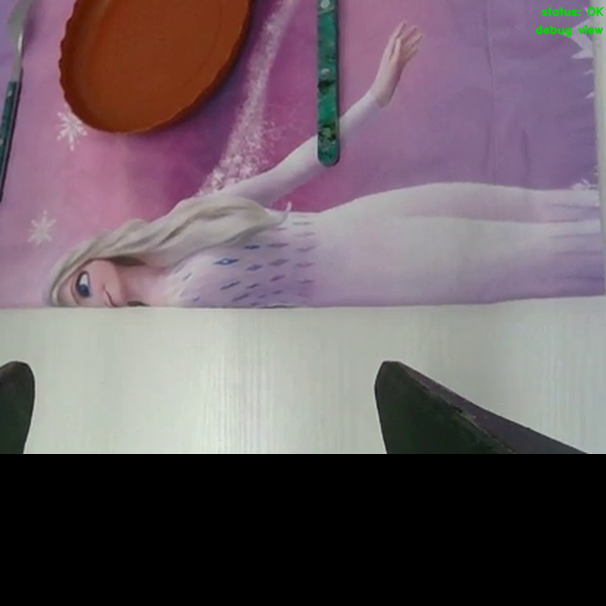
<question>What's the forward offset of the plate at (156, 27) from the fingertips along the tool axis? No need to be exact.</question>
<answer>Approximately 0.36 m.</answer>
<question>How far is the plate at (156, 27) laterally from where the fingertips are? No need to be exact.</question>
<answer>About 0.04 m to the left, I think.</answer>
